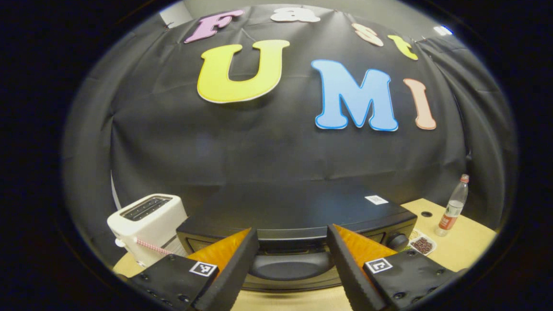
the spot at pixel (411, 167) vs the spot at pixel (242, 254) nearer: the spot at pixel (242, 254)
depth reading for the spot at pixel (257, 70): 46.4 centimeters
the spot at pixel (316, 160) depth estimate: 48.3 centimeters
